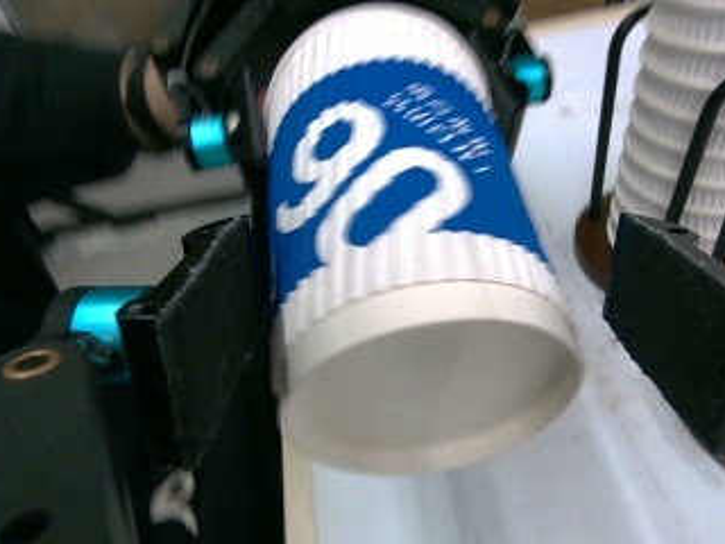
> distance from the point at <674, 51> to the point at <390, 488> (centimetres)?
21.8
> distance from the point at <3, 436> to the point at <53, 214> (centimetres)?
197.5
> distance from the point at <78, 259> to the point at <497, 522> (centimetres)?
170.1
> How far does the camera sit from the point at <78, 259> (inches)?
63.1
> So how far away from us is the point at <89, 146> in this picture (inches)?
13.0
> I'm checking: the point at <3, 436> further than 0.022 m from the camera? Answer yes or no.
yes
